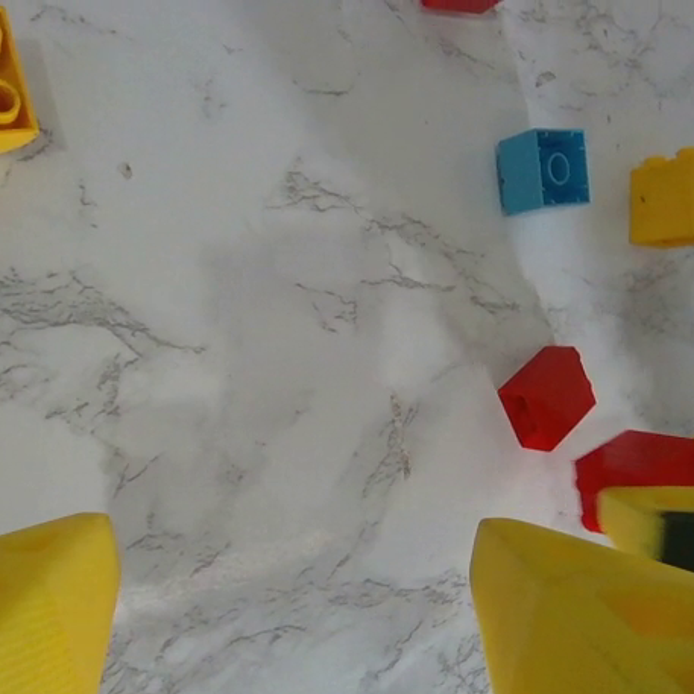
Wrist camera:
If I'm facing the camera, should I look to my left or right of the small blue brick located at <542, 166> to find the yellow lego located at <681, 196>?
left
If the small blue brick located at <542, 166> were nudged slightly to the left from the camera's view, would the small blue brick located at <542, 166> and the yellow lego located at <681, 196> end up closer together or further apart?
further apart
